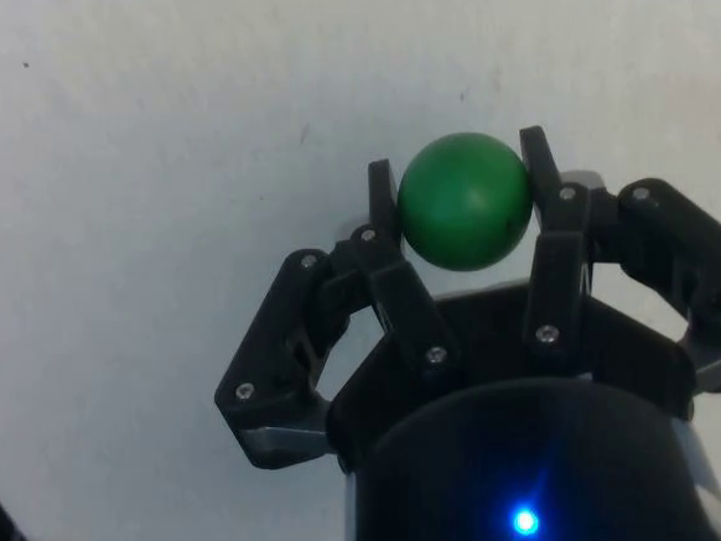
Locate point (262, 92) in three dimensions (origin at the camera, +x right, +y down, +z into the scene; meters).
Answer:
(-0.048, -0.088, 0.374)

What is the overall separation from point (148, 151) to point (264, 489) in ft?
0.844

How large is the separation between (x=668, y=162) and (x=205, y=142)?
0.769 ft

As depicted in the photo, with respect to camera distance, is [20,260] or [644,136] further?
[20,260]

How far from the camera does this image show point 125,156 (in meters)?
0.399

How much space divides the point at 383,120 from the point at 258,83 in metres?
0.064

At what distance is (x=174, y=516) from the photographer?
0.550m

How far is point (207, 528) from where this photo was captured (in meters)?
0.555

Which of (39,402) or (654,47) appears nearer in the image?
(654,47)

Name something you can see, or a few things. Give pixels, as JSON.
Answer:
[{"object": "ball", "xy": [463, 201]}]

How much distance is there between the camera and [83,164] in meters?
0.403

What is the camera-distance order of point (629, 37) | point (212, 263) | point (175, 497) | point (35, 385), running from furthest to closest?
point (175, 497) > point (35, 385) > point (212, 263) > point (629, 37)

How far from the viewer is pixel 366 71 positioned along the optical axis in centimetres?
36.5

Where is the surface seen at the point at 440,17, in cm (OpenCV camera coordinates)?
(3.7, -11.6, 34.9)

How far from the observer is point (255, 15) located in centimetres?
35.5

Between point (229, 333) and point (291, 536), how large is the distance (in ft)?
0.616

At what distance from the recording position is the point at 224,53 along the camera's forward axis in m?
0.365

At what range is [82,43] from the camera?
36.8 cm
